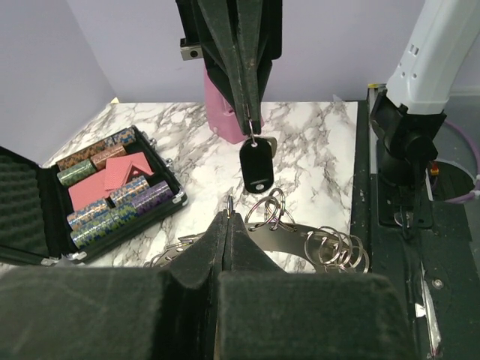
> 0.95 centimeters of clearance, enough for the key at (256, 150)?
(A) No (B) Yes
A
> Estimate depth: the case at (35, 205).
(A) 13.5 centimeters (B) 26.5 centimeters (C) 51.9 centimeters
C
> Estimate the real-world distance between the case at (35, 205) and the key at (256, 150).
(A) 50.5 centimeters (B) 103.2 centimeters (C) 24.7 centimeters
A
